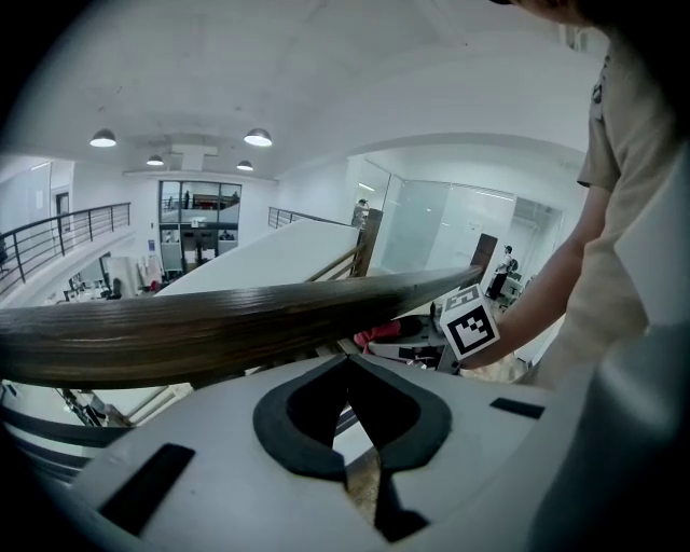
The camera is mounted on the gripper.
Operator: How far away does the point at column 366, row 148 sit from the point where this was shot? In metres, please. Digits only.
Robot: 2.06
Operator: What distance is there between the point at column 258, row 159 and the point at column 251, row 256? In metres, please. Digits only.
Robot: 5.84
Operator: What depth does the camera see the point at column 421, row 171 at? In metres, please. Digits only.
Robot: 3.28
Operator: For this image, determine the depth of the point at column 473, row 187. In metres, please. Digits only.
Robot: 2.51
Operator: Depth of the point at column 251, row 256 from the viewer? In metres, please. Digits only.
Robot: 1.49
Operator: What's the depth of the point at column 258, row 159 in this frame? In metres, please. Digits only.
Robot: 4.87
